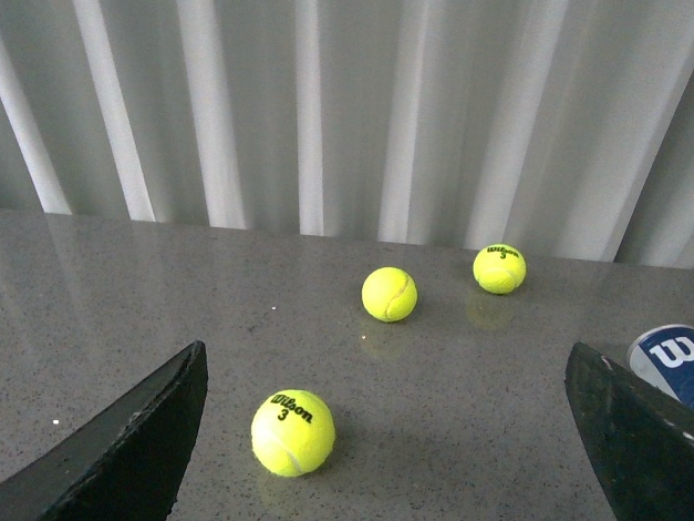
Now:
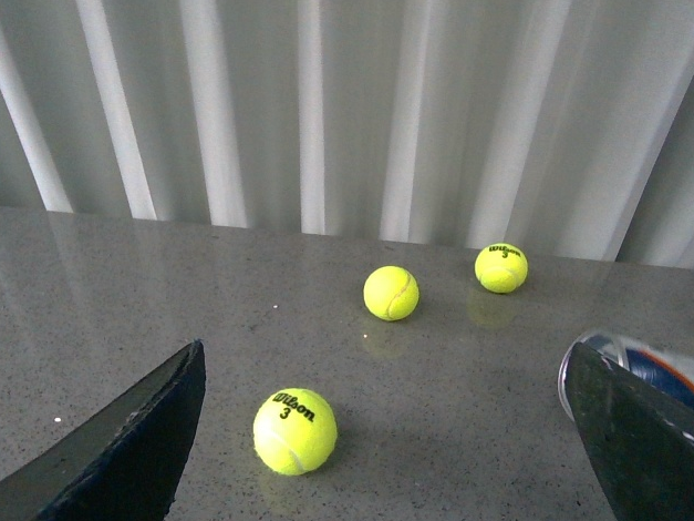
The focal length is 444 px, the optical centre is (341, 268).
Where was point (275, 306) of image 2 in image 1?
[273, 307]
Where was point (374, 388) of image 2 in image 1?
[372, 389]
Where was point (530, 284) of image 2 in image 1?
[528, 285]
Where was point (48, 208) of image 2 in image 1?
[46, 210]
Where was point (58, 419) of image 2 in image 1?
[56, 421]
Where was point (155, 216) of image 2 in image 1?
[153, 218]
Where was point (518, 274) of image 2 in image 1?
[516, 275]
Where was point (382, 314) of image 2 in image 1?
[380, 315]
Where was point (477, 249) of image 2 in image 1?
[475, 250]
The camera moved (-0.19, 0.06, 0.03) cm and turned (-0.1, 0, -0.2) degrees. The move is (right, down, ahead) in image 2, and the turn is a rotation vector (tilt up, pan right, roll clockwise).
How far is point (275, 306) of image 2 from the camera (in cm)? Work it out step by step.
In image 1: (273, 307)
Lens distortion: small
Corrected for the turn = (273, 307) rotated by (0.1, 0, 0.2) degrees = (273, 306)
Parallax in x = 273 − 275 = -2 px, too small to triangulate
Estimated depth ≈ 56.6 cm
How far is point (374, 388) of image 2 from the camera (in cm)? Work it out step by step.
In image 1: (372, 389)
Lens distortion: small
Corrected for the turn = (372, 389) rotated by (0.1, 0, 0.2) degrees = (372, 388)
Parallax in x = 372 − 374 = -2 px, too small to triangulate
Estimated depth ≈ 45.3 cm
